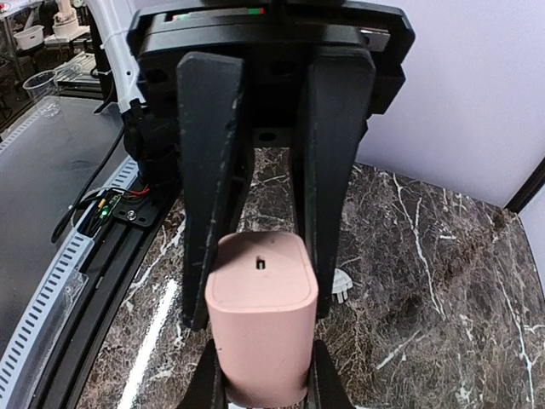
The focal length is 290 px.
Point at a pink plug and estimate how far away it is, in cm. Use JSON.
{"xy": [259, 310], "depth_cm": 6.3}
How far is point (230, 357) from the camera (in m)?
0.068
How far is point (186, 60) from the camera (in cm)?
7.1
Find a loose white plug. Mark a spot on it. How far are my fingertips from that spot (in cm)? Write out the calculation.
Where the fingertips would meet: pixel (265, 353), depth ~ 9.4 cm
Loose white plug: pixel (342, 286), depth ~ 33.2 cm
Ahead = object depth - fingertip depth = 33.2 - 9.4 = 23.8 cm
Right of the fingertips ~ 9.3 cm
Down from the fingertips ~ 4.5 cm
Total distance = sqrt(ahead**2 + right**2 + down**2) = sqrt(23.8**2 + 9.3**2 + 4.5**2) = 25.9 cm
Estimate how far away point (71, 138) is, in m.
0.500
